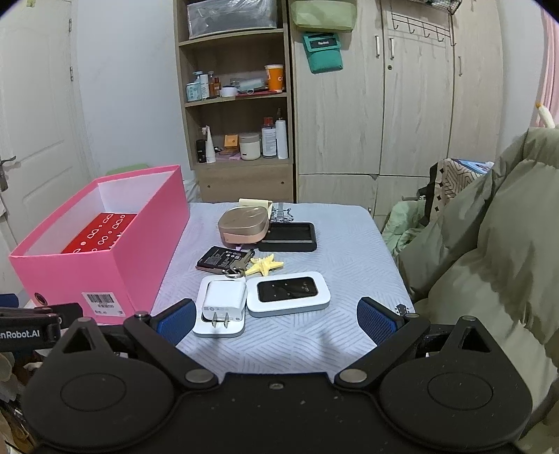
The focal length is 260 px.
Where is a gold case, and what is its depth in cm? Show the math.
Location: (242, 225)
Endpoints: (218, 230), (269, 221)
Size in pixels = sqrt((269 - 218)^2 + (230 - 221)^2) = 52 px
Physical size: about 7.4 cm
Depth = focal length * physical size / size in pixels = 260 * 7.4 / 52 = 37.0 cm
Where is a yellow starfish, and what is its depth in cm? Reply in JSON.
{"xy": [267, 263], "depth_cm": 34.3}
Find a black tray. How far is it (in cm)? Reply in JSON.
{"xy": [288, 237], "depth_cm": 39.5}
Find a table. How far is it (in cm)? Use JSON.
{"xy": [349, 244], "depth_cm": 39.6}
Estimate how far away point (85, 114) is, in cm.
121.4
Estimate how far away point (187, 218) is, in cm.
46.4
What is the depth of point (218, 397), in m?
0.050
